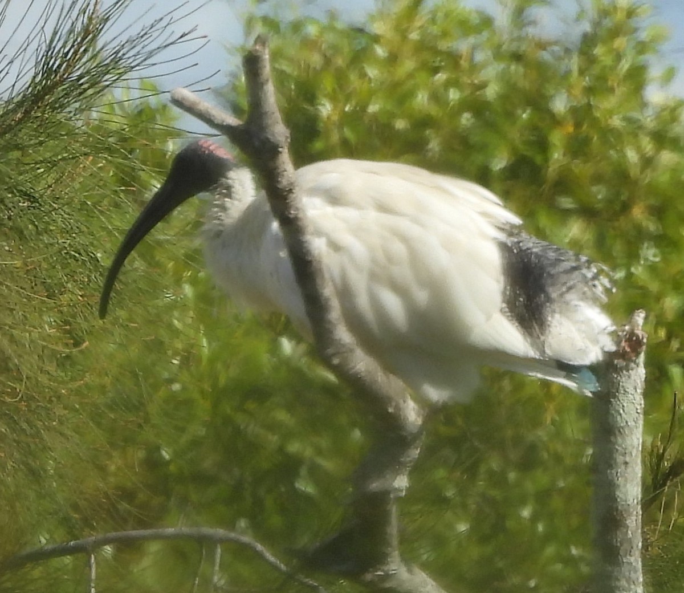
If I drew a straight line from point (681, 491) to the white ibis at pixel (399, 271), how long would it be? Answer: 34 centimeters
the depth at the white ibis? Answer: 153 centimeters
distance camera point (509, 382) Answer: 161 centimeters
